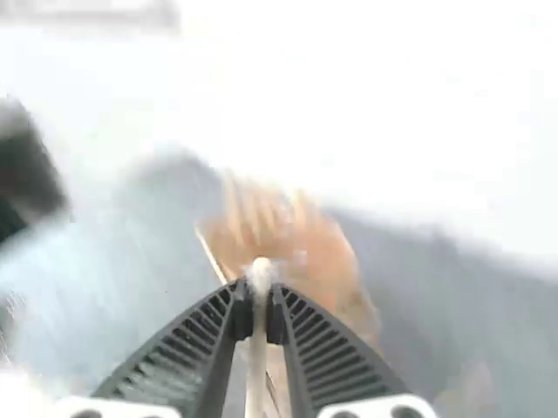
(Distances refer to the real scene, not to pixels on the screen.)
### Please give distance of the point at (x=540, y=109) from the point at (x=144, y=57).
approximately 22.7 inches

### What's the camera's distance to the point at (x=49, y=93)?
approximately 36.6 inches

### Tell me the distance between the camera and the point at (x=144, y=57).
approximately 26.3 inches

